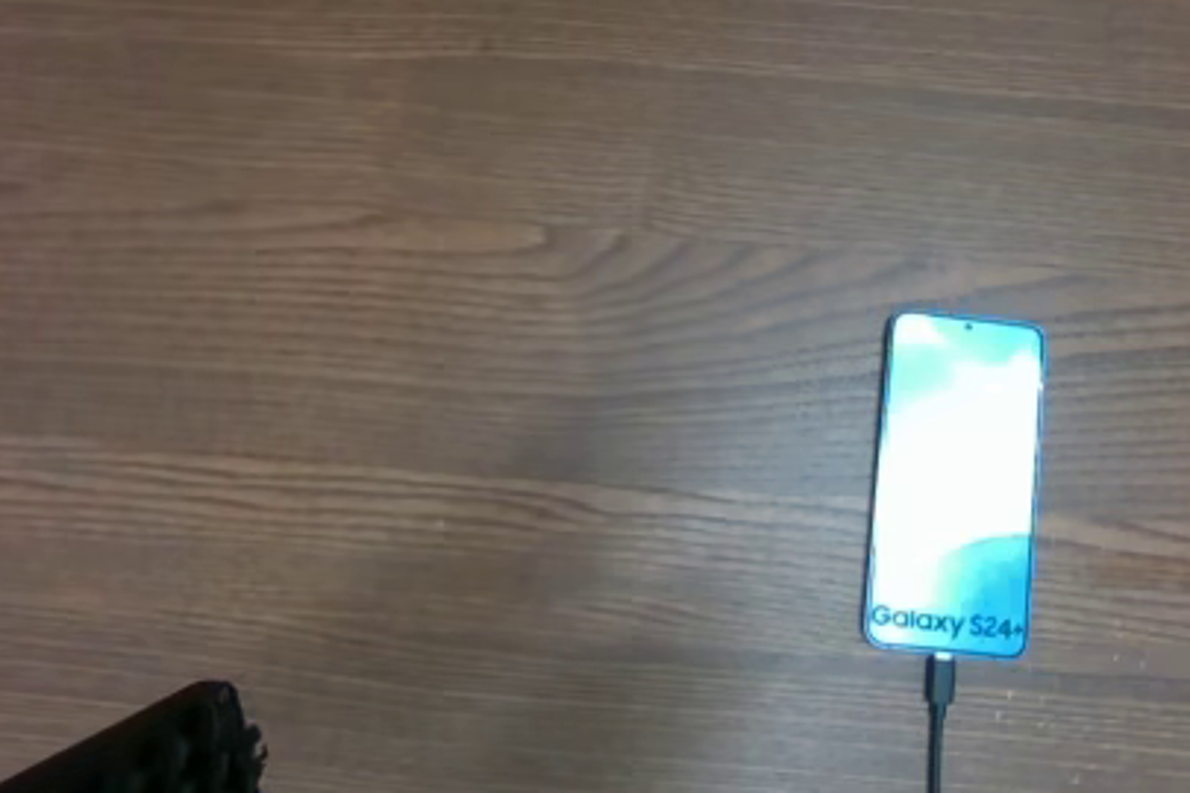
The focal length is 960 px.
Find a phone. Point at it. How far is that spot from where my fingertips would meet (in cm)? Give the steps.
Where the fingertips would meet: pixel (718, 742), depth ≈ 9.5 cm
Phone: pixel (953, 486), depth ≈ 44.5 cm
Forward = object depth - fingertip depth = 44.5 - 9.5 = 35.0 cm
Right of the fingertips ≈ 10.6 cm
Down from the fingertips ≈ 0.4 cm
Straight-line distance = √(forward² + right² + down²) = √(35.0² + 10.6² + 0.4²) = 36.6 cm
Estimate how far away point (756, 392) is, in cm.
45.5
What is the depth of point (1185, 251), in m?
0.477
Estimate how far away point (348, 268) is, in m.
0.454
